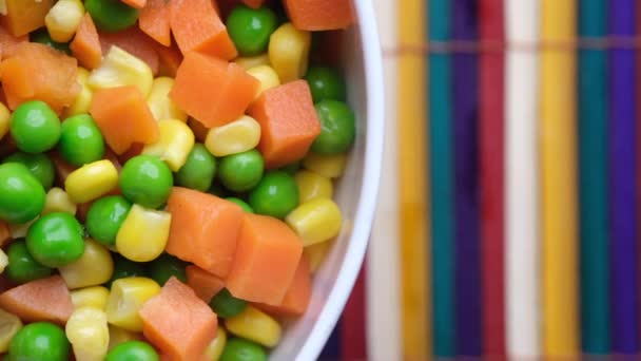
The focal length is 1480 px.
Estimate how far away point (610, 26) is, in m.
0.251
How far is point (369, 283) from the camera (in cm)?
25.2
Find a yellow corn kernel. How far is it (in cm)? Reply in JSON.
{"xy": [121, 72], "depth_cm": 21.0}
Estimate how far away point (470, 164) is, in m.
0.253
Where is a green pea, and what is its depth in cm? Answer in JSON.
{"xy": [56, 240], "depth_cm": 20.4}
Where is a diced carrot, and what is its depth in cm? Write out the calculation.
Location: (264, 260)
Edge pixels: (255, 301), (273, 217)
Size in pixels = sqrt((273 - 255)^2 + (301 - 217)^2) = 86 px
True size: about 1.2 cm
Distance = focal length * true size / size in pixels = 1480 * 1.2 / 86 = 20.7 cm
